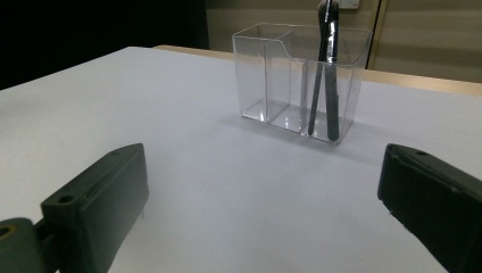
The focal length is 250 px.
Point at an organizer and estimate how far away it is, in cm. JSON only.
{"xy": [279, 65], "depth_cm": 24.2}
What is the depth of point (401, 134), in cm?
25.8
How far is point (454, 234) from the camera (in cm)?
6.4
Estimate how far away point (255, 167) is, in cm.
23.8
